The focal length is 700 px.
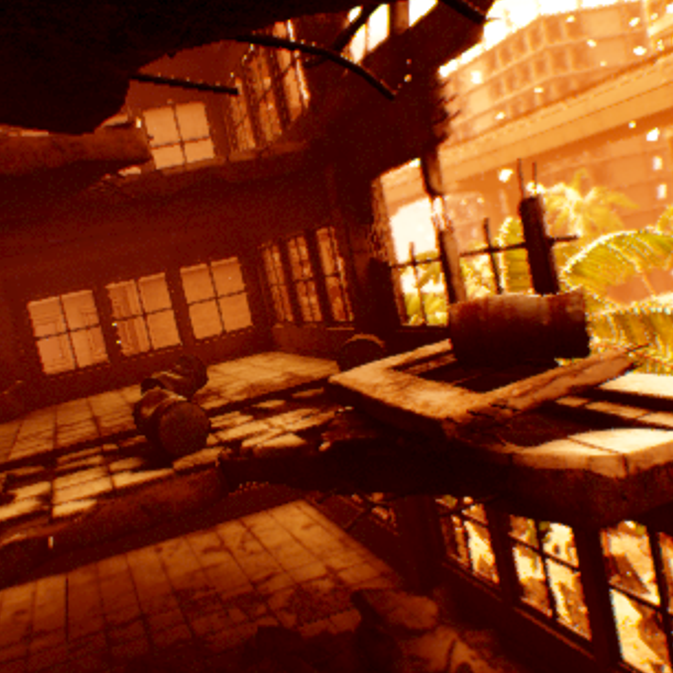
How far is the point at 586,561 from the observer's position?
6.51 m

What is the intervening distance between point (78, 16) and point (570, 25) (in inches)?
3491

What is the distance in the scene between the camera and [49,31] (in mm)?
2091

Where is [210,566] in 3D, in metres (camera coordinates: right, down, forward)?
(-2.14, 3.77, 11.30)

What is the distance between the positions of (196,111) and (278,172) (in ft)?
63.8

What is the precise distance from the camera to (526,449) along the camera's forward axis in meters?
4.75

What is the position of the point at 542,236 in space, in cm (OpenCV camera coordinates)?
(160, -81, 609)

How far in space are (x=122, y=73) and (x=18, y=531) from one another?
14.2ft

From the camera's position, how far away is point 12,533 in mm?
5362

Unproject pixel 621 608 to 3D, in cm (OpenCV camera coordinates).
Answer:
(751, 743, 2060)

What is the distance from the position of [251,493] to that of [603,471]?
1007 cm

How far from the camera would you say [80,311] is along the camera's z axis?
24.9 meters

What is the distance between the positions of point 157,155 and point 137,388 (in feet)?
53.4

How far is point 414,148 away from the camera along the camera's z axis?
7.38 metres

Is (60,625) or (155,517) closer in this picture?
(155,517)

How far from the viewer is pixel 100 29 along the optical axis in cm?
202

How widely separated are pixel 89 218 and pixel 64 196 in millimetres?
1812

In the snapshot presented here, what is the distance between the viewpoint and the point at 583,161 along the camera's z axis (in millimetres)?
79393

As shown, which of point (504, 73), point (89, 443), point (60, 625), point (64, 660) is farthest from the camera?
point (504, 73)

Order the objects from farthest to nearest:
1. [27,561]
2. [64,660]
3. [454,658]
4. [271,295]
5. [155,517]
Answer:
[271,295] → [64,660] → [454,658] → [155,517] → [27,561]

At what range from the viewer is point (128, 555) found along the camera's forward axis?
1239 cm

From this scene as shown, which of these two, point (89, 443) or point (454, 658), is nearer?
point (454, 658)

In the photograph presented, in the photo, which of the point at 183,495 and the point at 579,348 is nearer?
the point at 579,348
